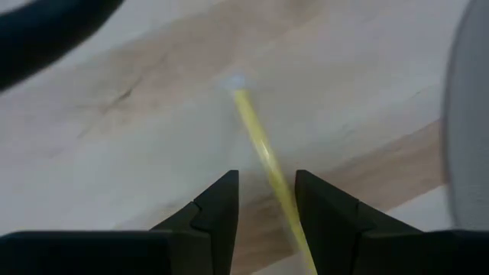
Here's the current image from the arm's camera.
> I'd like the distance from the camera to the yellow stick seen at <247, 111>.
0.117m
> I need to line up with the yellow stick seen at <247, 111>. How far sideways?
left: 0.010m
